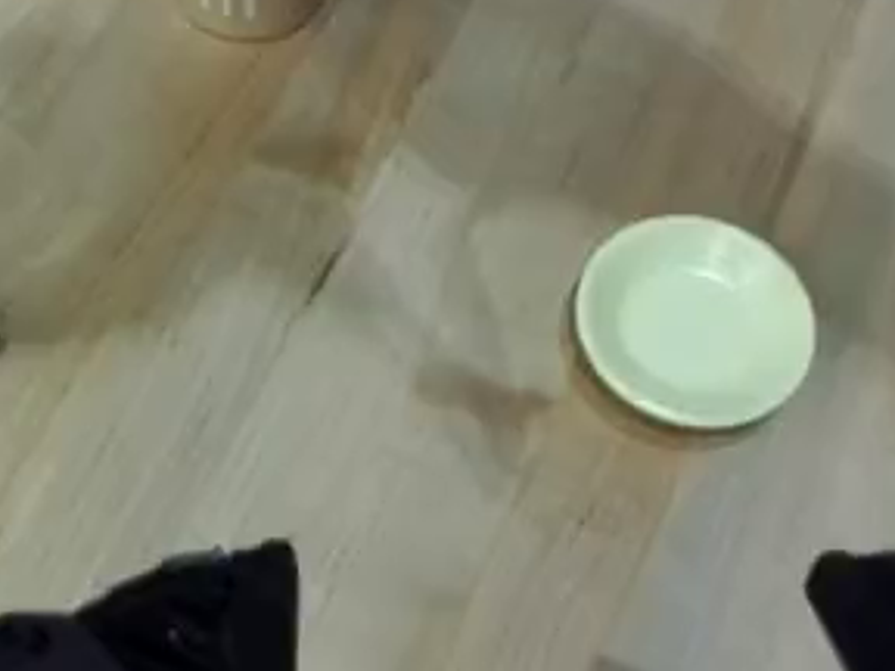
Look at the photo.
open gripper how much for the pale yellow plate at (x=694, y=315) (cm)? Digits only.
7.9

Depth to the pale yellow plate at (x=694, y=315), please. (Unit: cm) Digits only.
38.5

